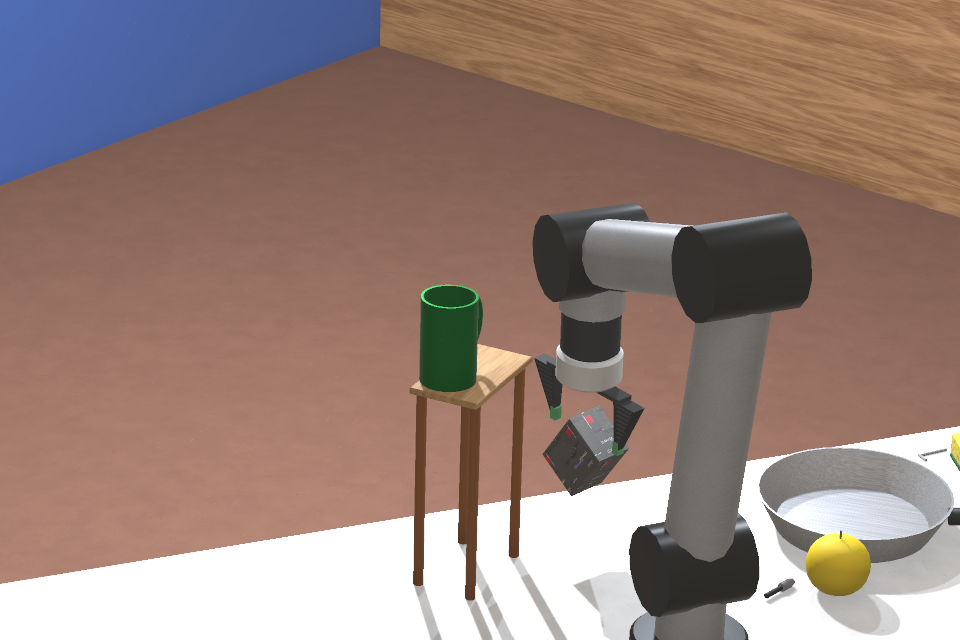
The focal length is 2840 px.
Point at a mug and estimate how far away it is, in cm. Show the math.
Position in the image: (449, 337)
Edges: (450, 391), (452, 285)
Size in the image = √((452 - 450)² + (391 - 285)²) = 106 px
Real size ≈ 12.1 cm
Distance from the camera = focal length × real size / size in the image = 2840 × 12.1 / 106 = 324.2 cm
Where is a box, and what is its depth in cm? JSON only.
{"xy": [583, 451], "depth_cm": 332.6}
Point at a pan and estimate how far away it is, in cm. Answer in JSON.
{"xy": [856, 500], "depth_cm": 352.5}
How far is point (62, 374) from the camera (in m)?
5.693
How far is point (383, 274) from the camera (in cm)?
618.7
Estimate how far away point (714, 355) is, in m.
2.937
